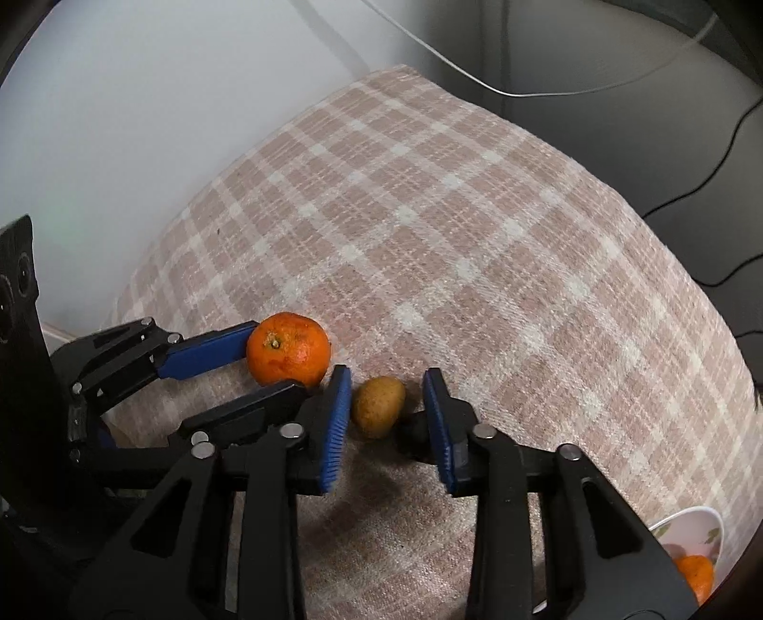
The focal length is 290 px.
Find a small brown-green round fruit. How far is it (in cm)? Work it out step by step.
Position in the image: (377, 403)
Edge pixels: (355, 394), (398, 416)
Apparent span = √((398 - 355)² + (416 - 394)²) = 48 px
Real span ≈ 2.0 cm
Distance = focal length · real span / apparent span = 290 · 2.0 / 48 = 12.1 cm
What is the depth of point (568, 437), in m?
0.11
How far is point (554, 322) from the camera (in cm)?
12.7
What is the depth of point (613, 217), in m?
0.14
